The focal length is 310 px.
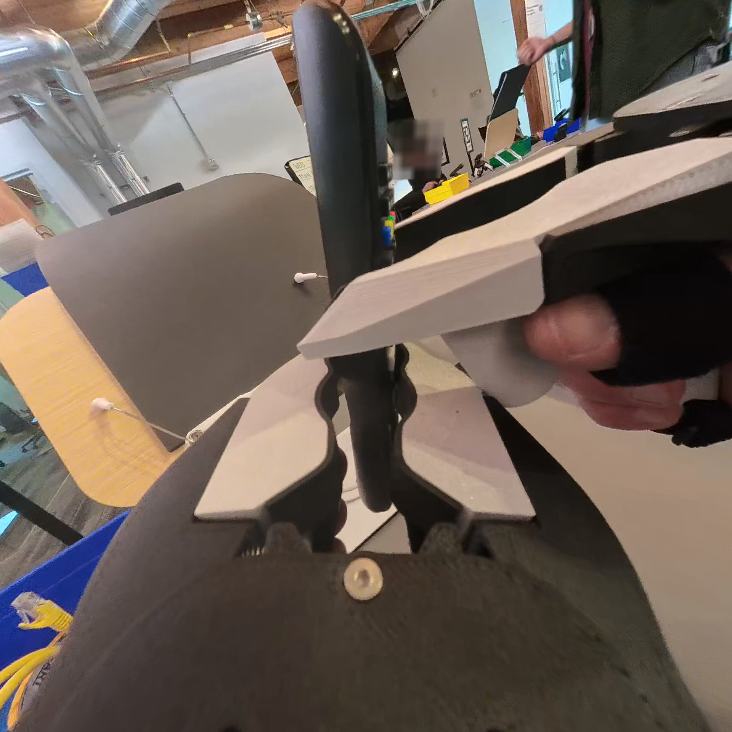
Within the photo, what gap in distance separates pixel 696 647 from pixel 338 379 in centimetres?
24.3

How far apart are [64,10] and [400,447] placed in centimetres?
448.5

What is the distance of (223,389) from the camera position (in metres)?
0.253

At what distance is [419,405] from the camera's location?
0.293 feet

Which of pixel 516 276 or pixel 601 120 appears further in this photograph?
pixel 601 120

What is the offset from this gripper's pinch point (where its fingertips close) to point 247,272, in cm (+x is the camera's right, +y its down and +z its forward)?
(-12.4, -8.7, 17.8)

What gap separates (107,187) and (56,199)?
0.577 m

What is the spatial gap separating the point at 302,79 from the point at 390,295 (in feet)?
0.161

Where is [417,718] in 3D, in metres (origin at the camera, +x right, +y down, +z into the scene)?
(0.006, 0.042, 0.037)

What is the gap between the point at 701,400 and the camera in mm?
111

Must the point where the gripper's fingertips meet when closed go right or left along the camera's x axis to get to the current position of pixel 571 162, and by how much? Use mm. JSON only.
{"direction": "right", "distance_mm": 67}

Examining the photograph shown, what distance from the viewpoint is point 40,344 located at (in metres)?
0.257

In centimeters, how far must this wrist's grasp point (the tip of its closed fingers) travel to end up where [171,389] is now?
19.3

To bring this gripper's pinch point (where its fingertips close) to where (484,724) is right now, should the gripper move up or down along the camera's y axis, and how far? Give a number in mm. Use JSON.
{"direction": "down", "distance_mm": 53}

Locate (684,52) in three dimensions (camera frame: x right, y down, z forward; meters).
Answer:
(0.649, -0.639, 0.627)

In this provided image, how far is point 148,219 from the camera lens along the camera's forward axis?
1.275ft

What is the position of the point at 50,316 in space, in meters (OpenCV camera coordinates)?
(-0.277, -0.044, 0.270)

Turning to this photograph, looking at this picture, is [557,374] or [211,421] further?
[211,421]

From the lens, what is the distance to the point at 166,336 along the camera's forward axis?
272 mm

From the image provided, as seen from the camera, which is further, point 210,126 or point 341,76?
point 210,126

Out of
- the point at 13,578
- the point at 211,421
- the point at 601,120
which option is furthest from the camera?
the point at 13,578

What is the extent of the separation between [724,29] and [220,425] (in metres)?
1.151

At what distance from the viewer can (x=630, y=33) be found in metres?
0.610

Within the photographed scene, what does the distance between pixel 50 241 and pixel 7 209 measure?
7.340 ft

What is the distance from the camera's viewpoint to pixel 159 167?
11.440 feet

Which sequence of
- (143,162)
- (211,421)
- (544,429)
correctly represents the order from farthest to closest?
(143,162), (544,429), (211,421)

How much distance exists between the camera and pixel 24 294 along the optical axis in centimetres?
109.9
